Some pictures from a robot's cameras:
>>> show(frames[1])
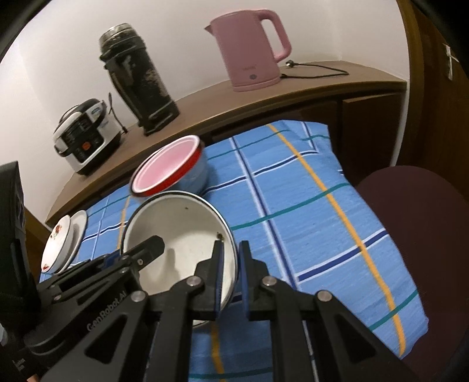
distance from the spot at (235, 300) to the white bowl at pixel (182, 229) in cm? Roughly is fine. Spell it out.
Nine centimetres
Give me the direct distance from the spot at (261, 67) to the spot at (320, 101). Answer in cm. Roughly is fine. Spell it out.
Seventeen centimetres
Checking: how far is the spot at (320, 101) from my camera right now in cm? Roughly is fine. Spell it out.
Thirty-four centimetres
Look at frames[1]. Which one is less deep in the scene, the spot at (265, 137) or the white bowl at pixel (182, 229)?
The white bowl at pixel (182, 229)
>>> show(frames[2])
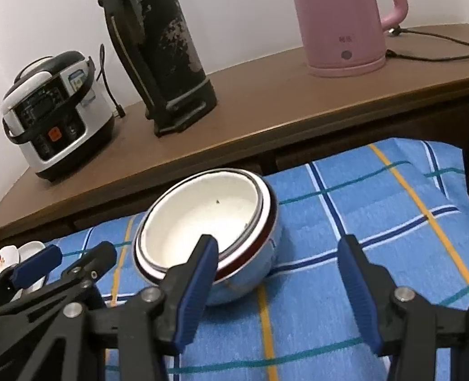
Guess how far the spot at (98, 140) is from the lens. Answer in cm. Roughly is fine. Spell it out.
Forty-seven centimetres
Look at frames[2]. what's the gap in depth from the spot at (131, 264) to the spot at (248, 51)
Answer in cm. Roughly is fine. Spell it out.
Thirty-four centimetres
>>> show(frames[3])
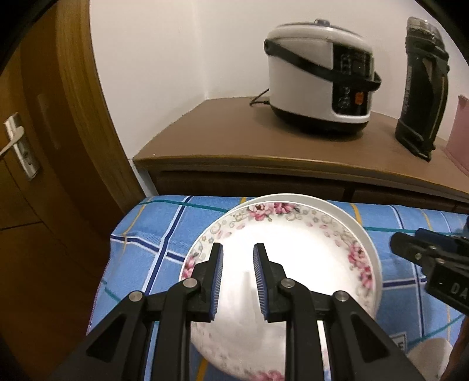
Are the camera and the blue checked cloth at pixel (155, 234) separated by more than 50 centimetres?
No
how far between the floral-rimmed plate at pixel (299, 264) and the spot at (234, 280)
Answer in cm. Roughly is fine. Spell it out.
Six centimetres
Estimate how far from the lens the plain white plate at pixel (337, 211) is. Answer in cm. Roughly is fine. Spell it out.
Twenty centimetres
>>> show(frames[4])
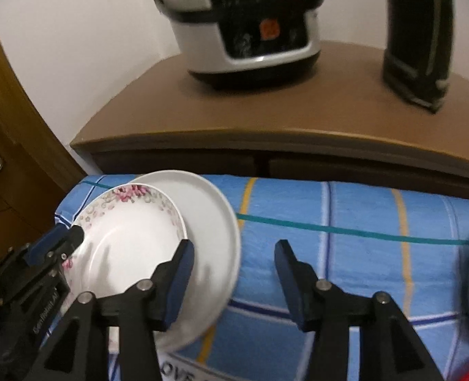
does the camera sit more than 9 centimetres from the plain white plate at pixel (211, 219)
Yes
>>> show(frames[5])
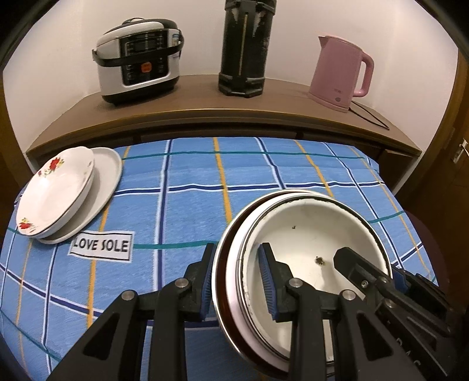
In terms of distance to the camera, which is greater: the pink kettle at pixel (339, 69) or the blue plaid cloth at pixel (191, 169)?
The pink kettle
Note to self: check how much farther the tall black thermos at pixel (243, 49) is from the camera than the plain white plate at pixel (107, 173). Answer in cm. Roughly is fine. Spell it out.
Three centimetres
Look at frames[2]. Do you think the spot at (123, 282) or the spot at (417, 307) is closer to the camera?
The spot at (417, 307)
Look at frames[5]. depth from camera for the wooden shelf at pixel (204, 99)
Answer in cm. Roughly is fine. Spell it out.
Thirty-three centimetres
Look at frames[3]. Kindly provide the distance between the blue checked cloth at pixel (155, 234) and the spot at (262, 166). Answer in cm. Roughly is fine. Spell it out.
Seventeen centimetres
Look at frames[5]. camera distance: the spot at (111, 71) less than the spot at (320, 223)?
No
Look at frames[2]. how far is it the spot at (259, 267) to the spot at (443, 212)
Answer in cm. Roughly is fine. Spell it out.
Seventeen centimetres
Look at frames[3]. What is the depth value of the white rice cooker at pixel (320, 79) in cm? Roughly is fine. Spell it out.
Twenty centimetres
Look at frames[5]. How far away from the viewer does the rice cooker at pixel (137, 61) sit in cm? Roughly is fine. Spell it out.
Twenty-four centimetres
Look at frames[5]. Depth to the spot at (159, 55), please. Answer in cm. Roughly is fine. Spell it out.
Twenty-six centimetres
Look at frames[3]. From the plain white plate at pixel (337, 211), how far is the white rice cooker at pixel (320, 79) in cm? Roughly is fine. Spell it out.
Nineteen centimetres
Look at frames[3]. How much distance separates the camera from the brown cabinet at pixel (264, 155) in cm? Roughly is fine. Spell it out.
Twenty-four centimetres
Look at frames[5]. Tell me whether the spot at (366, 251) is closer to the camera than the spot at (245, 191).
Yes
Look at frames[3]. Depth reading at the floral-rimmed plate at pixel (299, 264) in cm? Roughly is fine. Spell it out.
Sixteen centimetres
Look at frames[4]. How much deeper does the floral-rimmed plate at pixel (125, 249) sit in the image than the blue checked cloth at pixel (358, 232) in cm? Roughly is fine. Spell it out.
Four centimetres
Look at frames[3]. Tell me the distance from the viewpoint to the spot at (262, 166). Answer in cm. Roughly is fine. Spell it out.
Twenty-five centimetres
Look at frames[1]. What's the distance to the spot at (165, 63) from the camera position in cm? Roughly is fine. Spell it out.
Fifty-one centimetres
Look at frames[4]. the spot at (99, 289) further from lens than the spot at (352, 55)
No
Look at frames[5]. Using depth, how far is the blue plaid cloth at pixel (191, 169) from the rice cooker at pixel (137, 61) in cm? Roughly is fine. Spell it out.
Twenty-seven centimetres
